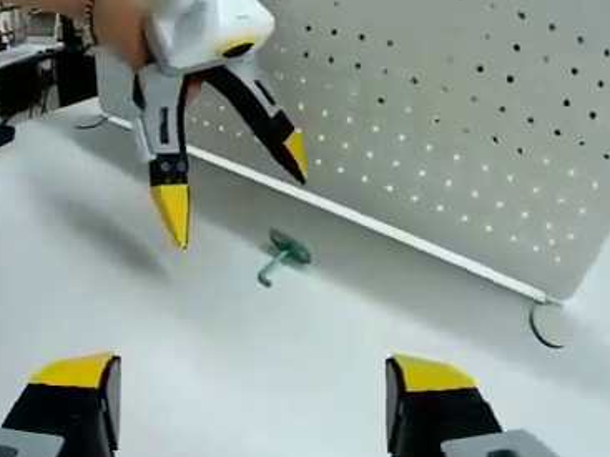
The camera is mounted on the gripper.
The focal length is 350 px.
So how far away from us is pixel column 331, row 188 in this picture?
A) 15.5 cm
B) 10.2 cm
C) 36.1 cm
D) 23.7 cm
C) 36.1 cm
Assess if pixel column 389, row 108 is at a larger distance from the camera than pixel column 107, row 137.
A) No
B) Yes
A) No
does the camera sit more than 65 cm from pixel column 68, row 183
A) No
B) Yes
A) No
